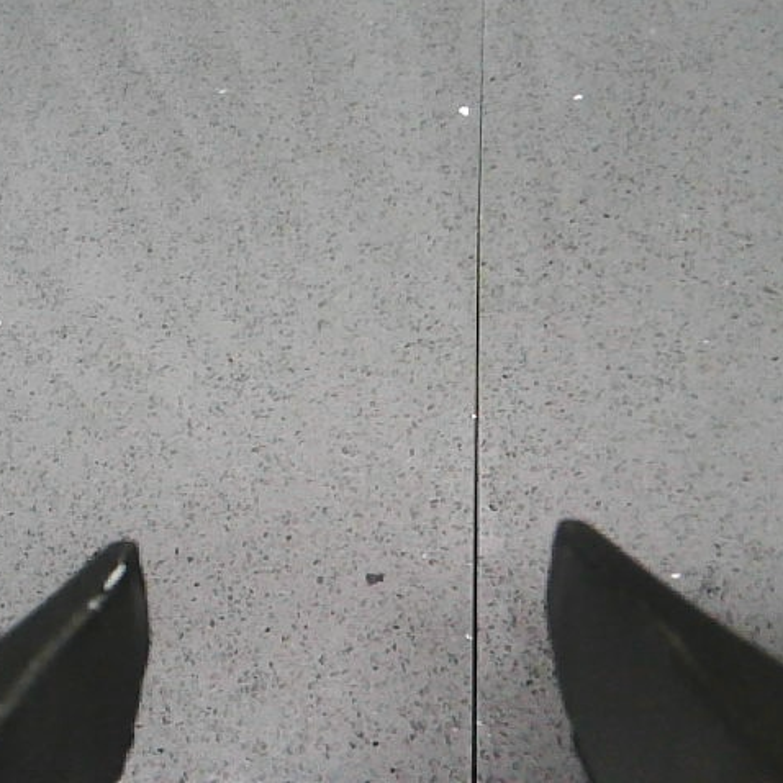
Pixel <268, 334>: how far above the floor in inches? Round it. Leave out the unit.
0
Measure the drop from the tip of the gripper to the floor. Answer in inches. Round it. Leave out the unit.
8
